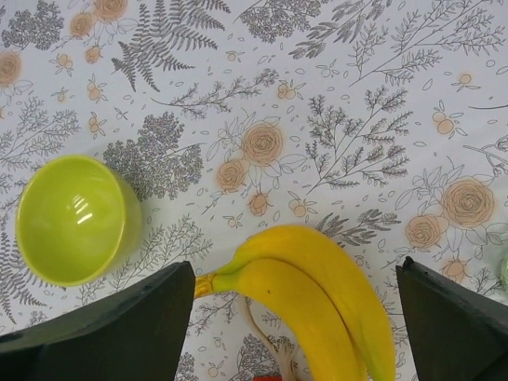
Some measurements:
(1) Before I pick it up, is the yellow-green bowl wider than 0.2m?
Solution: no
(2) Range to the yellow-green bowl?
Solution: around 0.340m
